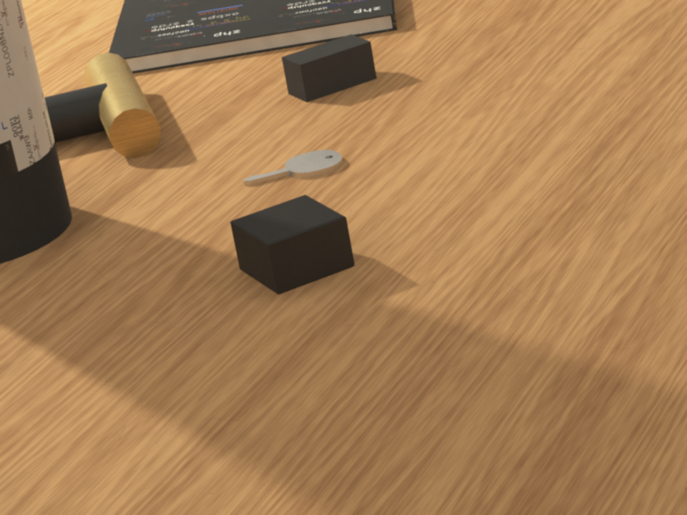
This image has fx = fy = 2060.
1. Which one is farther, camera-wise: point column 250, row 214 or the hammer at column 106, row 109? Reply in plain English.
I think the hammer at column 106, row 109.
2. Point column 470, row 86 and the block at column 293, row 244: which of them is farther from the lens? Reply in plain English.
Point column 470, row 86 is deeper.
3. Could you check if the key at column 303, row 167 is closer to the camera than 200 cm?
yes
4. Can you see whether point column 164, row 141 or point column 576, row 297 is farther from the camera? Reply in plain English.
Point column 164, row 141 is the more distant one.
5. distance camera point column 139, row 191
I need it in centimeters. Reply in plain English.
I'd say 102.2 cm.
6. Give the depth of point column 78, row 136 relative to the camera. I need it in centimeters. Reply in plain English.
The depth is 110.7 cm.
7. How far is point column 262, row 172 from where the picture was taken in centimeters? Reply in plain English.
Maybe 101.7 cm.
